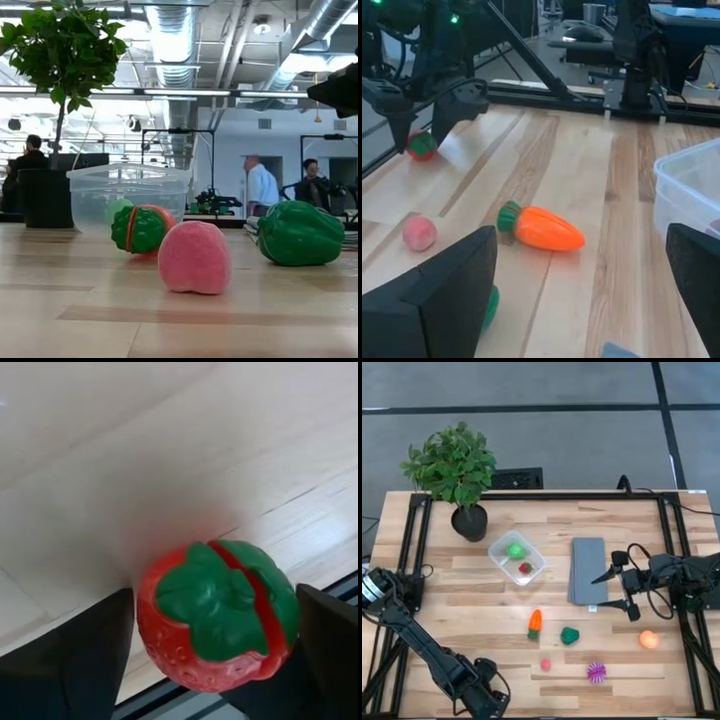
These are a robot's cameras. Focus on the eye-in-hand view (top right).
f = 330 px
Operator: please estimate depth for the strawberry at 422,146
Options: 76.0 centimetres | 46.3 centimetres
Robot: 46.3 centimetres
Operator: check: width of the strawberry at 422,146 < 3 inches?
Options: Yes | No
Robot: Yes
